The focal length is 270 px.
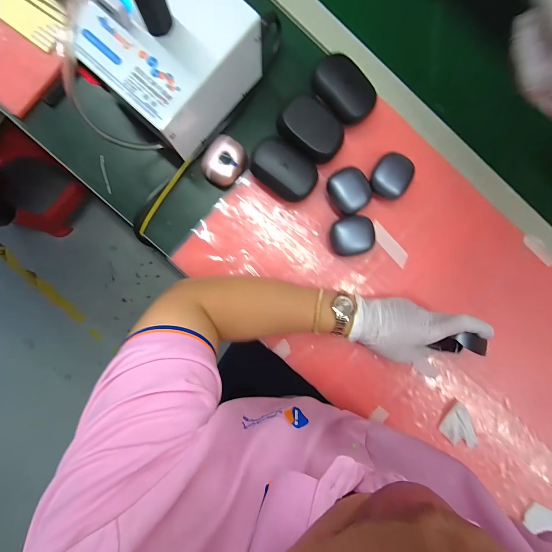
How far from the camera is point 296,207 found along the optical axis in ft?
1.196

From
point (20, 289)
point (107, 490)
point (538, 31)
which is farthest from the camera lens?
point (20, 289)

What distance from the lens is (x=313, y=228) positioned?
36.8 cm

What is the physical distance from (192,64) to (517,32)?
0.301m

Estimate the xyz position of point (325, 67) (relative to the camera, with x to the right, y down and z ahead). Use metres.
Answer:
(0.060, -0.255, 0.330)

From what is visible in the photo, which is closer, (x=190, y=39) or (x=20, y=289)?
(x=190, y=39)

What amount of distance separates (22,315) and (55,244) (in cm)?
46.8

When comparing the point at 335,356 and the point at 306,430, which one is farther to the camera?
the point at 335,356

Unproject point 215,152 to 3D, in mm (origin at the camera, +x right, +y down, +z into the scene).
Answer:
(-77, -156, 341)

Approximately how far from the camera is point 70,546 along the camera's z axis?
0.134m

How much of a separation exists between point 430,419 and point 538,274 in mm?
257

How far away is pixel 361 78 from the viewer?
334 millimetres

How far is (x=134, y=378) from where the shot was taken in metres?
0.208

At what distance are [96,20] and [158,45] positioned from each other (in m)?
0.063

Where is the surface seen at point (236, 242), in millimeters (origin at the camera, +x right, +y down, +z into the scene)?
(-53, -44, 362)

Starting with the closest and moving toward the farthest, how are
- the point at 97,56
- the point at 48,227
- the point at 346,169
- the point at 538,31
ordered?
the point at 538,31 → the point at 97,56 → the point at 346,169 → the point at 48,227

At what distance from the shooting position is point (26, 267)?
102.8 centimetres

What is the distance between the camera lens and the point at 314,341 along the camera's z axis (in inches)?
14.42

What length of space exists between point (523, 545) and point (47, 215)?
1302mm

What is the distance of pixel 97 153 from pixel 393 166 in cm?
38.7

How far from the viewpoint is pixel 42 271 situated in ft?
3.409

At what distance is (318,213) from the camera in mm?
367

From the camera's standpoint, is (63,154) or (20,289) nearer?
(63,154)
